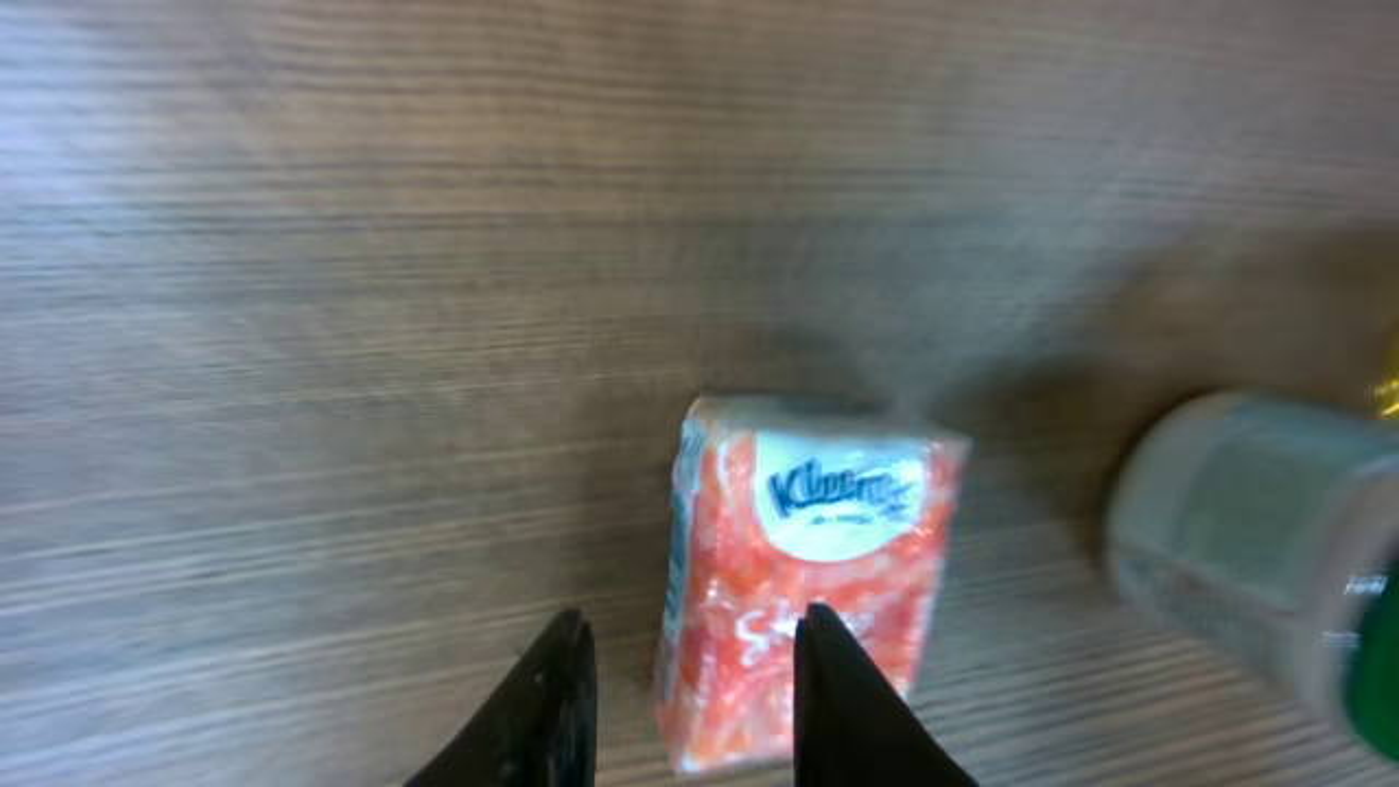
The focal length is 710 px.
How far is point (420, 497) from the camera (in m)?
0.138
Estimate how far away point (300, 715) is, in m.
0.143
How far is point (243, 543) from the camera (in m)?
0.131
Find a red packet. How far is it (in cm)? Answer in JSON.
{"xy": [814, 499], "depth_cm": 13.0}
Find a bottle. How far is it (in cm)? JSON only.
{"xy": [1255, 499], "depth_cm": 15.5}
